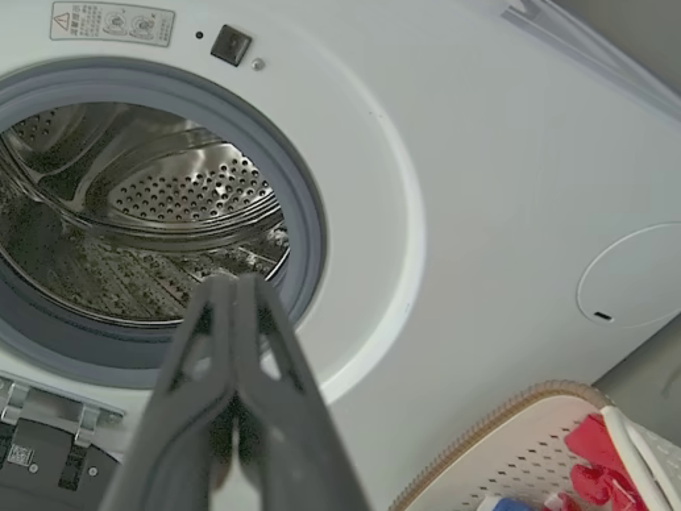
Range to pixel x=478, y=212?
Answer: Approximately 519 millimetres
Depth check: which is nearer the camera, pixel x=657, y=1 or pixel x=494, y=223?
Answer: Pixel x=494, y=223
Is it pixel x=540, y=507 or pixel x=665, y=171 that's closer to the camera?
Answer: Pixel x=665, y=171
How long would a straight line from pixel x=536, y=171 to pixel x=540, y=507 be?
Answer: Approximately 330 millimetres
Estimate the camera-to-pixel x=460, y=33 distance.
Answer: Approximately 431 millimetres
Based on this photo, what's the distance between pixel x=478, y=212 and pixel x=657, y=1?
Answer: Approximately 491 millimetres
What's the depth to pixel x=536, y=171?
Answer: Approximately 504 millimetres
